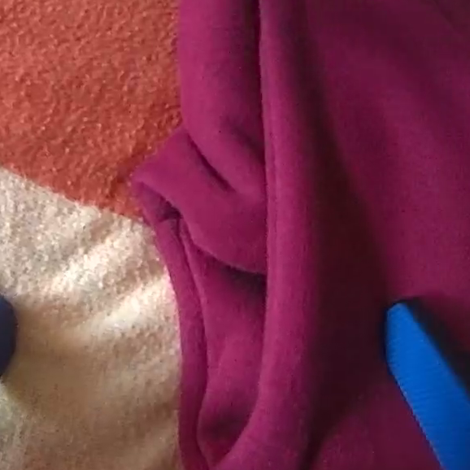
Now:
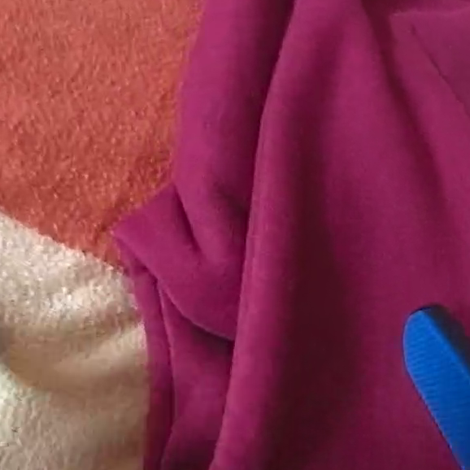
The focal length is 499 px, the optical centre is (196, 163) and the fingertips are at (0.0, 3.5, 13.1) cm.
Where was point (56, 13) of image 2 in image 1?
out of view
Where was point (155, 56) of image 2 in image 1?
[163, 0]
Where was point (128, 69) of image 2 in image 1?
[136, 14]
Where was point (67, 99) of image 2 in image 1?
[74, 47]
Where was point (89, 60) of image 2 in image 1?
[94, 7]
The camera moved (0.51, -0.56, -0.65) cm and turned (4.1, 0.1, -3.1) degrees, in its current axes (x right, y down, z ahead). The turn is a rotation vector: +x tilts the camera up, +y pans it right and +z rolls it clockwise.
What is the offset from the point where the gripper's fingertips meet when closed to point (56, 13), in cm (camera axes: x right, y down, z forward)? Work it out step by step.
In image 1: out of view, so can't triangulate
Depth by eye ≈ 15.5 cm
Right of the camera ≈ -4.6 cm
Down from the camera ≈ -4.9 cm
From the fingertips = (right, down, depth) − fingertips = (-4.6, -4.9, 15.5) − (0.0, 3.5, 13.1) = (-4.6, -8.4, 2.4) cm
If I closed now, would that point be between the fingertips? no
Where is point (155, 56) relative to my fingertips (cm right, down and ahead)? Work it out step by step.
In image 1: (163, 0)
Lens distortion: too large to triangulate
Depth by eye ≈ 16.5 cm
Right of the camera = (x − centre x) × depth / focal length = (155 − 196) × 16.5 / 499 = -1.4 cm
Down from the camera = (y − centre y) × depth / focal length = (56 − 163) × 16.5 / 499 = -3.5 cm
From the fingertips = (right, down, depth) − fingertips = (-1.4, -3.5, 16.5) − (0.0, 3.5, 13.1) = (-1.4, -7.0, 3.4) cm
If I closed now, would that point be between the fingertips? no
